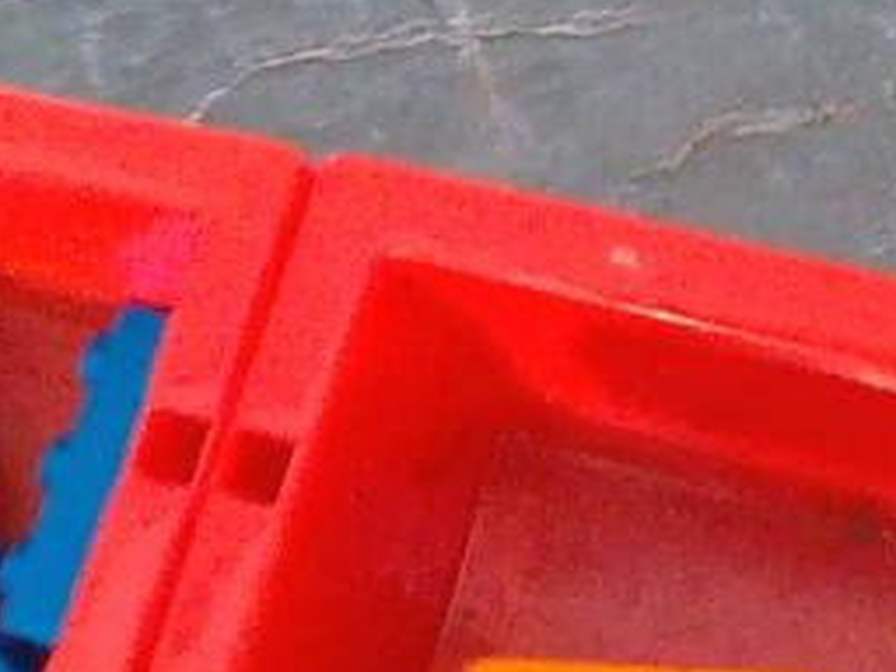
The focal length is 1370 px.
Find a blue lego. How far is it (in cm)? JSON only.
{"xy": [82, 470], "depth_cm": 18.9}
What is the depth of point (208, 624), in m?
0.133
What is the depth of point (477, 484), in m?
0.205
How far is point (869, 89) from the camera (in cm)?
22.3
